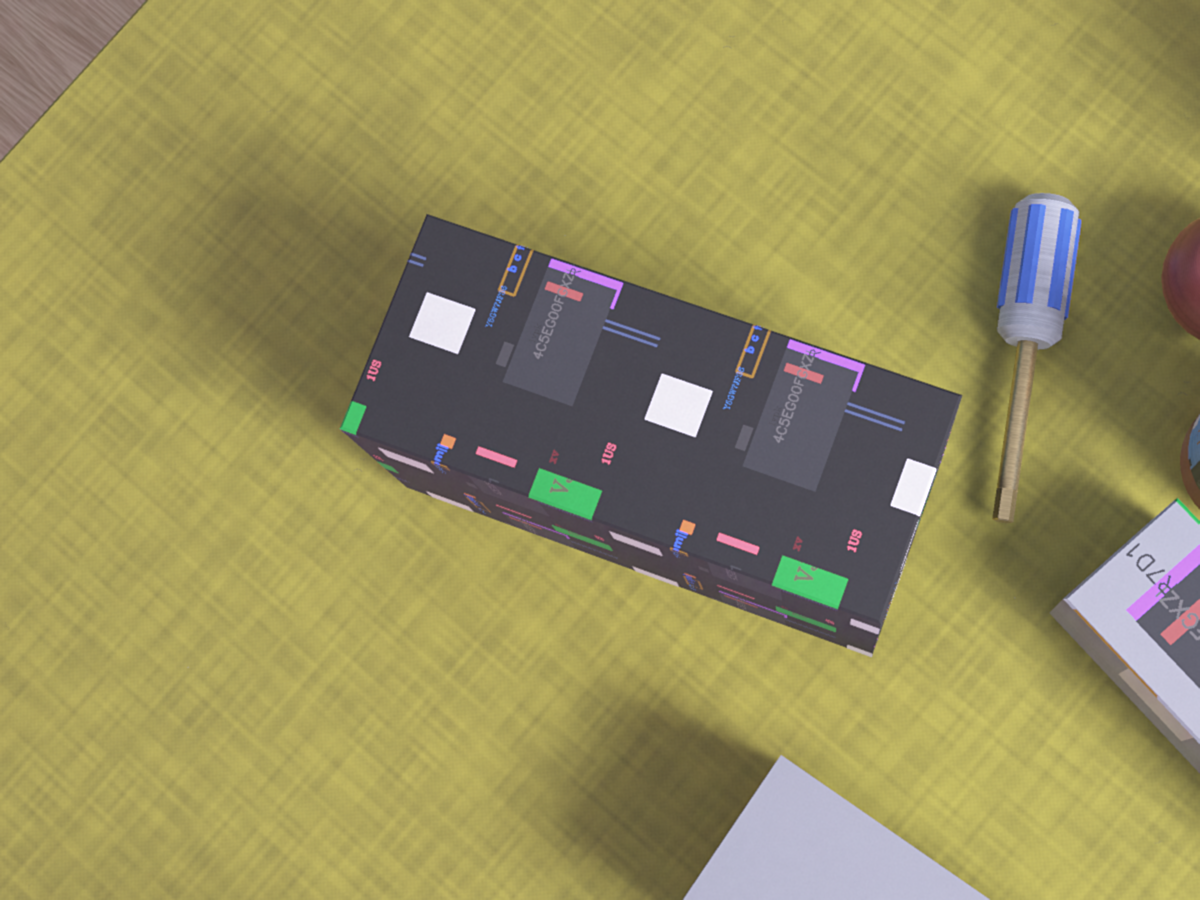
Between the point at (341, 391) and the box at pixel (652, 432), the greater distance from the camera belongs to the point at (341, 391).
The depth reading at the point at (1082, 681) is 24.0 inches.
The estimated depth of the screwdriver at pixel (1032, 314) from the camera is 24.1 inches.
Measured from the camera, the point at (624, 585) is 24.9 inches away.
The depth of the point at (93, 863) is 24.9 inches.
